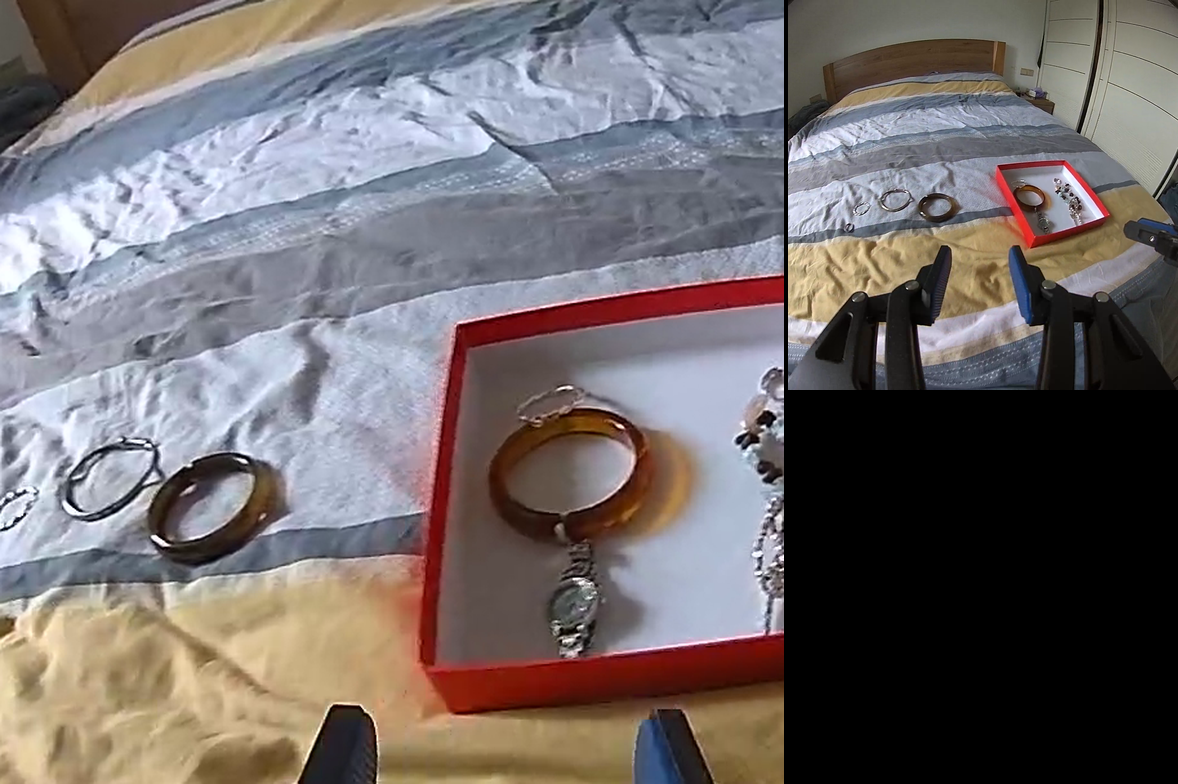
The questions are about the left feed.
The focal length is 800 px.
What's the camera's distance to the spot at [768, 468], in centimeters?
31.8

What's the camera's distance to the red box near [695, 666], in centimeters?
24.1

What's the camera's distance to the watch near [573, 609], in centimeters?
30.2

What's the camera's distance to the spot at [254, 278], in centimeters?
63.2

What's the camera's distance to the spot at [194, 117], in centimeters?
118.6

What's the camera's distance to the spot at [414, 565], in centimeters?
35.0

